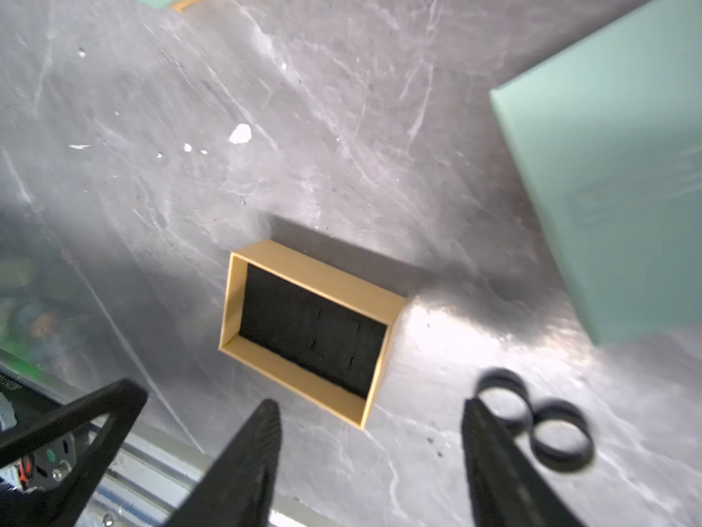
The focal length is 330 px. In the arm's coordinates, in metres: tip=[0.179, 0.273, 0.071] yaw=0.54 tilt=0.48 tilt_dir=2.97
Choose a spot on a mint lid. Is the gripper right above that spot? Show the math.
Mint lid: at (657, 207)
Where the gripper would land: (411, 329)
Gap right in the image ≈ 0.072 m
Gap up in the image ≈ 0.057 m
Image right, in the arm's axes = (cos(yaw), sin(yaw)) = (cos(0.54), sin(0.54)) = (0.858, 0.514)
Image up, in the arm's axes = (-sin(yaw), cos(yaw)) = (-0.514, 0.858)
Move = gap right · image right + gap up · image up = 0.072 · (0.858, 0.514) + 0.057 · (-0.514, 0.858) = (0.032, 0.086) m
Goal = tip + move = (0.179, 0.273) + (0.032, 0.086) = (0.211, 0.359) m
Distance to move = √(0.032² + 0.086²) = 0.092 m
Lined up (within 0.02 m)? 0.092 ≥ 0.02, so no
